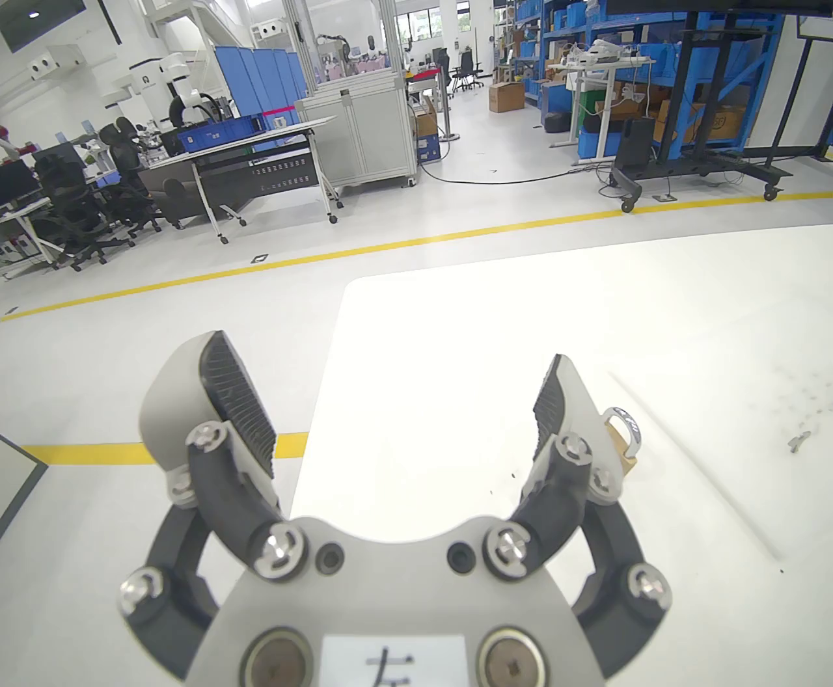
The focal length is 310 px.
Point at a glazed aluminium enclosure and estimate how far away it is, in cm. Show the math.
Location: (355, 130)
Edge pixels: (306, 97), (406, 85)
Apparent span = sqrt((406 - 306)**2 + (97 - 85)**2) = 101 px
Physical span ~ 83.7 cm
Distance = focal length * physical span / apparent span = 310 * 83.7 / 101 = 256.9 cm
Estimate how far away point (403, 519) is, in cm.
26.5
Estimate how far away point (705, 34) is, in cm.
148.6
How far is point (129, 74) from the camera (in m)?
2.758
